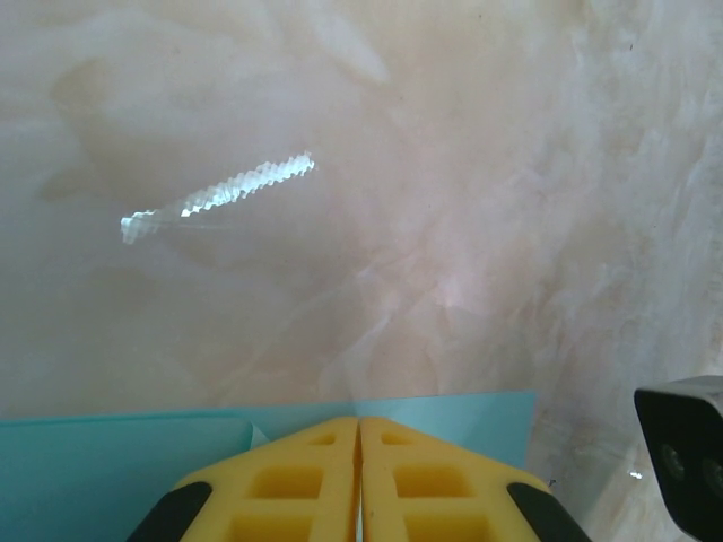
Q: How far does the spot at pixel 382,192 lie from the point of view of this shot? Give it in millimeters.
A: 92 mm.
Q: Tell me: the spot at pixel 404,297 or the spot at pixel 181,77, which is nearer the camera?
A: The spot at pixel 181,77.
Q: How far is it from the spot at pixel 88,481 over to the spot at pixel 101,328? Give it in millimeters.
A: 23 mm.
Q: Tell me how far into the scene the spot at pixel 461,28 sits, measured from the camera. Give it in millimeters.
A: 100 mm.
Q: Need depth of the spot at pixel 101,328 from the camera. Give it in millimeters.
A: 64 mm.
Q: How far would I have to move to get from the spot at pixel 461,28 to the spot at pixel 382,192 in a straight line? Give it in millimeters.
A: 44 mm.
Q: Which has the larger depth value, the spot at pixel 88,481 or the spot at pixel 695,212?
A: The spot at pixel 695,212.
